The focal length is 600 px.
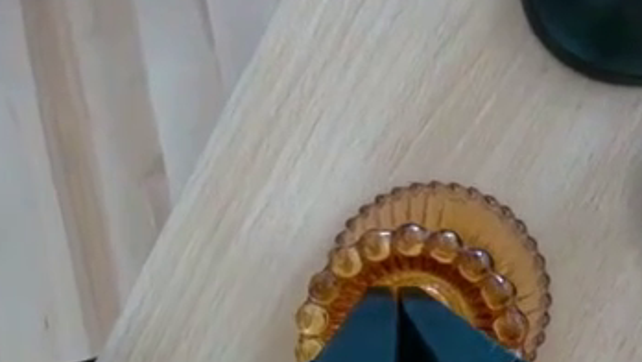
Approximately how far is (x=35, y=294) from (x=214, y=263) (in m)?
0.234

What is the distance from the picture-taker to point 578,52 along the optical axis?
0.173 metres

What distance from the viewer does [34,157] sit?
390mm

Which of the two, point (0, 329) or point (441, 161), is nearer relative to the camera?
point (441, 161)

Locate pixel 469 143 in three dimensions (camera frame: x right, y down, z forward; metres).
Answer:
(0.046, -0.011, 0.184)

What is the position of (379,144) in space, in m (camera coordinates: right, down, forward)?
(0.019, -0.011, 0.191)

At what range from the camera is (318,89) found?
0.198 metres

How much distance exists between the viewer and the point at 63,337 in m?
0.373

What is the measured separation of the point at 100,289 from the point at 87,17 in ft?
0.554

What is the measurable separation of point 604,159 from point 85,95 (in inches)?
12.39

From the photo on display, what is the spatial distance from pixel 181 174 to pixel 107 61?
0.087 m

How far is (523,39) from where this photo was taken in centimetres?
18.4

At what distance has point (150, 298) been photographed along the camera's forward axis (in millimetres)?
205

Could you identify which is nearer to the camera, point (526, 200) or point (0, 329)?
point (526, 200)

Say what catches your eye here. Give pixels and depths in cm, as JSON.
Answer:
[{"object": "amber holder", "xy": [428, 239], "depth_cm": 13.5}]

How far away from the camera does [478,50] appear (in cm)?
18.7

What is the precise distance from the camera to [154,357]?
20.2cm

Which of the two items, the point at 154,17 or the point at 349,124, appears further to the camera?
the point at 154,17
